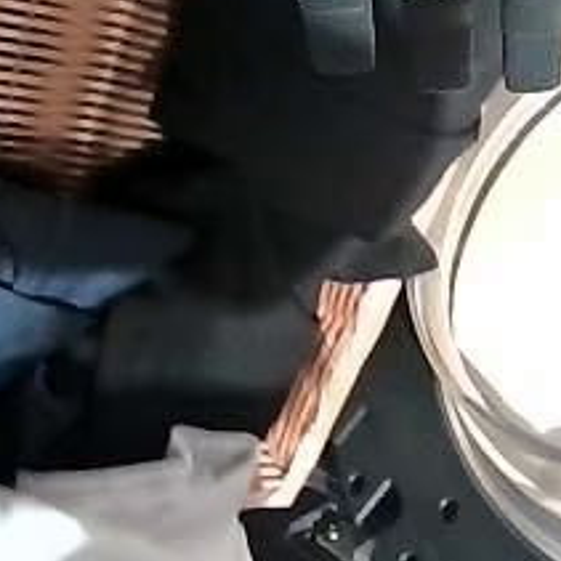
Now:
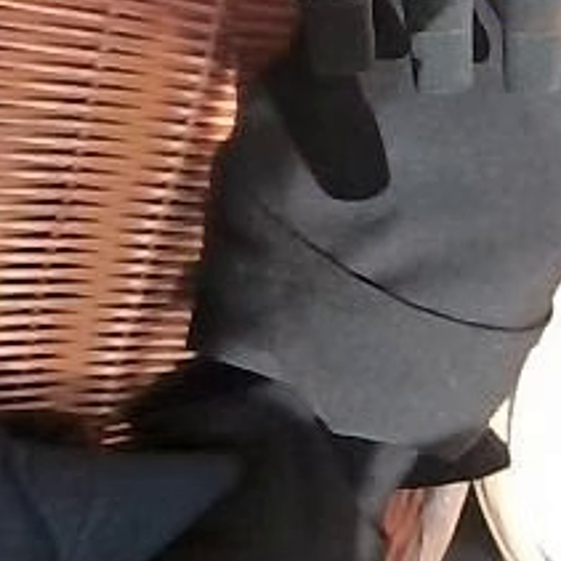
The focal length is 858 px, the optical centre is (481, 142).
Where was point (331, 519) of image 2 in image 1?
[269, 289]
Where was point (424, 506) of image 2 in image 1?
[359, 301]
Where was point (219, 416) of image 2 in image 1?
[177, 191]
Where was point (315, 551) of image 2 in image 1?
[252, 314]
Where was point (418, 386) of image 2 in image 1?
[350, 173]
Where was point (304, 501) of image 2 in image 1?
[246, 269]
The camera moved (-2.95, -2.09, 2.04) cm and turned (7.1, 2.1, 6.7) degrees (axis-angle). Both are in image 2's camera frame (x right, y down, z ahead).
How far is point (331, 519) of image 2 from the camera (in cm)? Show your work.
Same point in image 1: (269, 289)
Lens distortion: small
Without the rotation = (269, 289) rotated by (-7.1, -2.1, -6.7) degrees = (254, 430)
Disparity in y = 430 - 519 = -89 px
Pixels from centre = 430 - 142 = 288 px
Depth = (focal length * move down - pixels from centre * move ahead) / disparity = (858 * (-2.09) - 288 * 2.04) / (-89) = (-1793.22 - 587.52) / (-89) = -2380.74 / (-89) = 26.7 cm
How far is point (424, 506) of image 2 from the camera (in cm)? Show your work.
Same point in image 1: (359, 301)
Lens distortion: small
Without the rotation = (359, 301) rotated by (-7.1, -2.1, -6.7) degrees = (349, 431)
Disparity in x = 349 - 424 = -75 px
Pixels from centre = 349 - 481 = -132 px
Depth = (focal length * move right - pixels from centre * move ahead) / disparity = (858 * (-2.95) - (-132) * 2.04) / (-75) = (-2531.1 - (-269.28)) / (-75) = -2261.82 / (-75) = 30.2 cm
